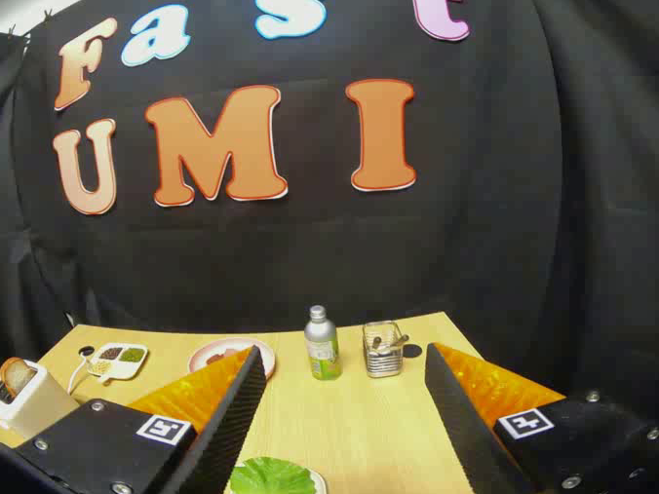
- Which has more distance from the camera: the spot at (354, 271) or the bottle at pixel (321, 344)?
- the spot at (354, 271)
- Estimate the distance from the camera to the white divided tray at pixel (117, 359).
- 26.4 in
- which of the table at pixel (373, 454) and the spot at (324, 176) does the camera see from farther away
- the spot at (324, 176)
- Give me the depth of the spot at (116, 81).
- 27.1 in
- How much distance separates the camera from the spot at (194, 77)?
- 27.5 in
- Distance of the spot at (155, 135) from the lens?
- 29.5 in
- depth from camera for the spot at (113, 41)
- 25.2 in
- Give me the range from the camera to the spot at (320, 226).
- 33.5 in
